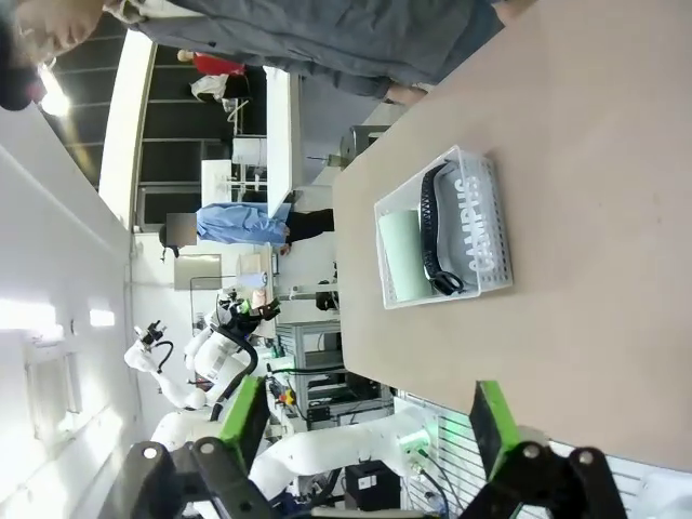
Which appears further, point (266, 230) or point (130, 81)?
point (130, 81)

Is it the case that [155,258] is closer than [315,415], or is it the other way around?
[315,415]

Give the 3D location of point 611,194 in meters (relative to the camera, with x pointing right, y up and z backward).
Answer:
(0.295, 0.083, -0.362)

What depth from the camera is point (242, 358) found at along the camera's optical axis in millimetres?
1019

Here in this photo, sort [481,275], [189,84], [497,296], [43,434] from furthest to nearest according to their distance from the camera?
[189,84] → [43,434] → [497,296] → [481,275]

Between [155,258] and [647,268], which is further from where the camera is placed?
[155,258]

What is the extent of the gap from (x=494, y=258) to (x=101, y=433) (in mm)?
4168

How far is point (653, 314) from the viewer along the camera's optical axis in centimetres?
31.6

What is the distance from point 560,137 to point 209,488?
0.502 m

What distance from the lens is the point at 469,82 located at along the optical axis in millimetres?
576

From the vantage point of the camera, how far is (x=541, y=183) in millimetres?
462

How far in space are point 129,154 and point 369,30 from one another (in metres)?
6.021

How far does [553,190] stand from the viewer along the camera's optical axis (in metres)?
0.445

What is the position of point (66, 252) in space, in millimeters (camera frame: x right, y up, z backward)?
(-2639, 147, -3018)

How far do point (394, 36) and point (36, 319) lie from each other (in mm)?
3028

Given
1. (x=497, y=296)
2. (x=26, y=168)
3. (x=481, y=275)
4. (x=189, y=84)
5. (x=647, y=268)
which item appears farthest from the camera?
(x=189, y=84)

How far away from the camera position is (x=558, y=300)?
0.445m

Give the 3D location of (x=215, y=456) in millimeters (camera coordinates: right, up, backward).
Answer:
(-41, -58, -107)

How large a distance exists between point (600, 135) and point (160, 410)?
6170mm

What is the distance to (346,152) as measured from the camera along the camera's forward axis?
2363 mm

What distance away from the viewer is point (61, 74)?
15.639 ft

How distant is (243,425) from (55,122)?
6255 millimetres

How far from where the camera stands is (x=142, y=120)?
565.8cm
